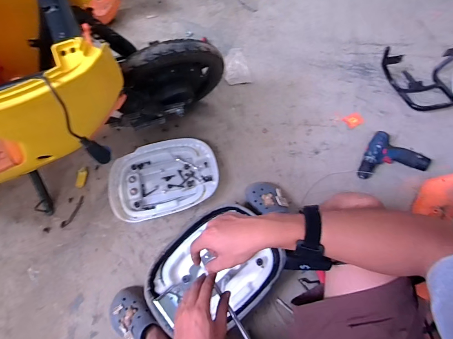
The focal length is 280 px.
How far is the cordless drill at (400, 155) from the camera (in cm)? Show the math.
Endpoints: (361, 160), (431, 160)
Physical size ≈ 23.4 cm
Apparent size = 431 - 361 = 70 px
Distance from the camera = focal length * physical size / apparent size = 280 * 23.4 / 70 = 93.6 cm
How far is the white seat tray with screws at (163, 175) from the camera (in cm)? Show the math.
Endpoints: (108, 192), (217, 164)
Physical size ≈ 38.5 cm
Apparent size = sqrt((217 - 108)^2 + (192 - 164)^2) = 113 px
Distance from the camera = focal length * physical size / apparent size = 280 * 38.5 / 113 = 95.4 cm
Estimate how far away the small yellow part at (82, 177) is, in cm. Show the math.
Endpoints: (84, 167), (79, 188)
Physical size ≈ 7.8 cm
Apparent size = sqrt((84 - 79)^2 + (188 - 167)^2) = 22 px
Distance from the camera = focal length * physical size / apparent size = 280 * 7.8 / 22 = 99.3 cm
